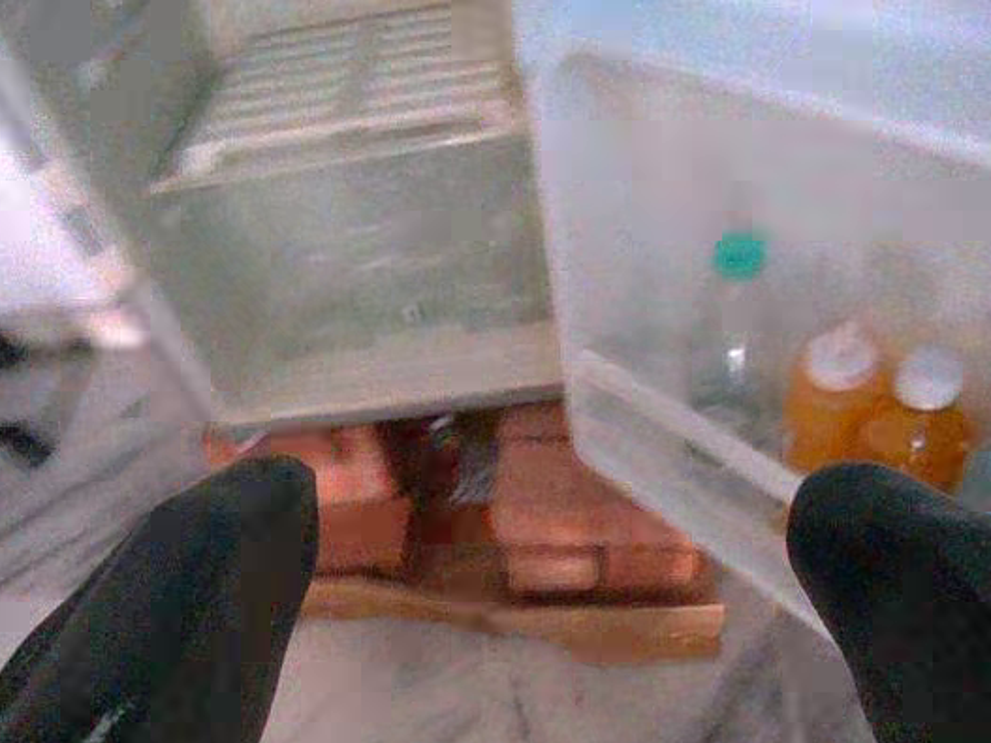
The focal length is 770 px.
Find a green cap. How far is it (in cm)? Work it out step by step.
Position in the image: (739, 258)
Edges: (713, 255), (764, 255)
Span in the image = 764 − 713 = 51 px
True span ≈ 3.0 cm
Distance = focal length × true span / span in the image = 770 × 3.0 / 51 = 45.3 cm
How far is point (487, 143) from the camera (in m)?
0.655
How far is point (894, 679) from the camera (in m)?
0.080
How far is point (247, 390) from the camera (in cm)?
82.0
